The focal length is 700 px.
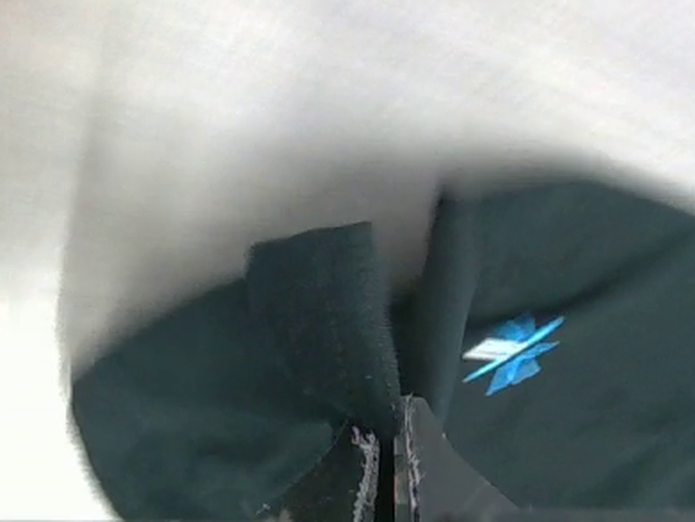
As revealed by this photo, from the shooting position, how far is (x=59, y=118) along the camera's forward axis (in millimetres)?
323

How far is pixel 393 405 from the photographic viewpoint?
129mm

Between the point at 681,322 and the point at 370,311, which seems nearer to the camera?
the point at 370,311

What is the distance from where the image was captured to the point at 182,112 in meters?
0.34

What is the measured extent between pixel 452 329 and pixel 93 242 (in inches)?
7.17

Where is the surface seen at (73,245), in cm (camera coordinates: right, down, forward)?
(-12.4, -0.6, 33.0)

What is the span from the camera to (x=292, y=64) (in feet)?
1.18

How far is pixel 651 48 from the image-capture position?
44.1 cm

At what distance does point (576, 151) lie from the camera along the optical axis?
42.7cm

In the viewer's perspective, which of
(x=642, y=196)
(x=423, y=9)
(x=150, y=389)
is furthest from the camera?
(x=642, y=196)

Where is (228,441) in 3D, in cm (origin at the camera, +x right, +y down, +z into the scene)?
(-5.9, 9.0, 34.7)

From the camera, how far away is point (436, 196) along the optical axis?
0.40 m

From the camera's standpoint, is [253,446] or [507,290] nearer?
[253,446]

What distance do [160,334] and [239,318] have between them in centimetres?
3.8

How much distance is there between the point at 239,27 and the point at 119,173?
0.09 metres

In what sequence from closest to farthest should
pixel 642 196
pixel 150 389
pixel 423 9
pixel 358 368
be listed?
pixel 358 368, pixel 150 389, pixel 423 9, pixel 642 196

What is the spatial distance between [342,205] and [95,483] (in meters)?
0.18

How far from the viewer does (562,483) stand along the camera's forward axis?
434 millimetres

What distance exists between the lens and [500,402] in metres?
0.41

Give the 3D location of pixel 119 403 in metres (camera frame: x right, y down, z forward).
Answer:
(-0.108, 0.068, 0.337)

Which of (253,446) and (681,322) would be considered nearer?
(253,446)

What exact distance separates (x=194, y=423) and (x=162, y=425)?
0.049 feet

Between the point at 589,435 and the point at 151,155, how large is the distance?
0.32m
